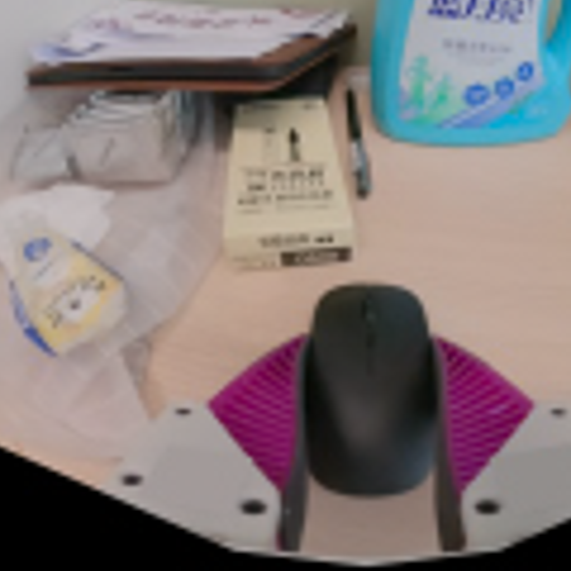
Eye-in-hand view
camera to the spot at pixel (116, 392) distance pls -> 19.0 centimetres.
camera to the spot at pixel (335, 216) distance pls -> 22.5 centimetres.
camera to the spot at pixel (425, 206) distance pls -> 26.3 centimetres.
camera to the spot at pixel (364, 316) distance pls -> 15.3 centimetres.
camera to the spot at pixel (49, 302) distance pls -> 20.3 centimetres.
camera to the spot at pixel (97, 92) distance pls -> 28.6 centimetres.
